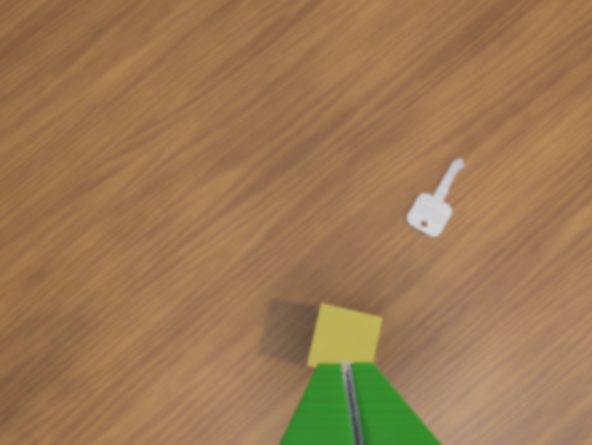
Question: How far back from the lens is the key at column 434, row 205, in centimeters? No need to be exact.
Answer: About 30 centimeters from the camera.

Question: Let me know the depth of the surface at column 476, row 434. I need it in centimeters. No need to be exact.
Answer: Looks like 28 centimeters.

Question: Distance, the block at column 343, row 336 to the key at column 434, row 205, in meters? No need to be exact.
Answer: About 0.09 meters, straight-line.

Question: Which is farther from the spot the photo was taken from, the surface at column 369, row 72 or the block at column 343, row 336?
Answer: I'd go with the surface at column 369, row 72.

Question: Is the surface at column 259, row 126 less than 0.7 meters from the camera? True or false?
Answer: True.

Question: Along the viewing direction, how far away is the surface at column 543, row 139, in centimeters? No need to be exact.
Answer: 31 centimeters, roughly.

